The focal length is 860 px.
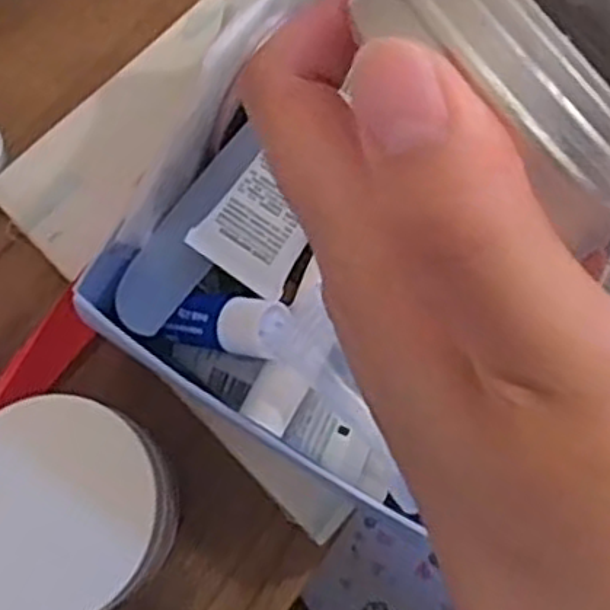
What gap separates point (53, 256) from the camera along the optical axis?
1.192 feet

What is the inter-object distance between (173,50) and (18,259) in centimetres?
11.5

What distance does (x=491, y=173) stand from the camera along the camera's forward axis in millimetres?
124

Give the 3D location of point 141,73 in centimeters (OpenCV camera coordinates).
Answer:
(-7.4, -10.6, 37.8)

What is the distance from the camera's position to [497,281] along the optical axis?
126 mm

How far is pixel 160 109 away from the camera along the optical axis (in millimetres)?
375

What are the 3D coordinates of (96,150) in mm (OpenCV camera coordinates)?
(-91, -69, 371)

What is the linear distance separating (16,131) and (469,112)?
308 mm

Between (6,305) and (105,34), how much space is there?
135mm

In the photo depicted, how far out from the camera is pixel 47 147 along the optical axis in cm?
37.1

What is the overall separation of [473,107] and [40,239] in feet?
0.91

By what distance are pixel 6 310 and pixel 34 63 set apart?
0.390 ft

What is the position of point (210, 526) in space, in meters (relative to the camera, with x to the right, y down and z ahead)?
(-0.036, 0.081, 0.345)

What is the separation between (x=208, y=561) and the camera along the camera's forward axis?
0.34 metres

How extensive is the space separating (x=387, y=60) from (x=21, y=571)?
226 millimetres

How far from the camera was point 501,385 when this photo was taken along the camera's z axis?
13.9cm

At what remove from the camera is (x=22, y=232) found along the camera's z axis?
36.9 centimetres

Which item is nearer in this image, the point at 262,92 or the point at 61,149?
the point at 262,92

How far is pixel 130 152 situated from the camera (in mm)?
371
